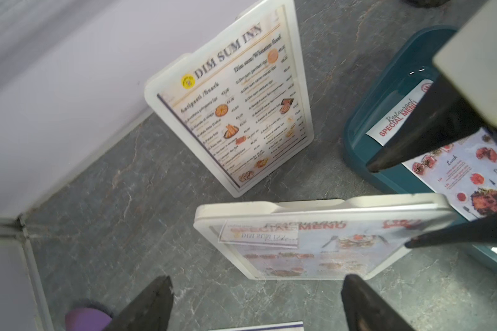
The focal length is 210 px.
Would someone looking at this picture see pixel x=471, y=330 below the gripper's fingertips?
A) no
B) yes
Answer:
B)
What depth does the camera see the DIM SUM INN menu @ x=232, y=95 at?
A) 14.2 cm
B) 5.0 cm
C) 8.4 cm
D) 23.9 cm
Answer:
D)
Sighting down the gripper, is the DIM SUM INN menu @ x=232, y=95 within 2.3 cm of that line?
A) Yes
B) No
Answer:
B)
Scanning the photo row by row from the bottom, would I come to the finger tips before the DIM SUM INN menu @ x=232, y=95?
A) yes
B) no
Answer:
A)
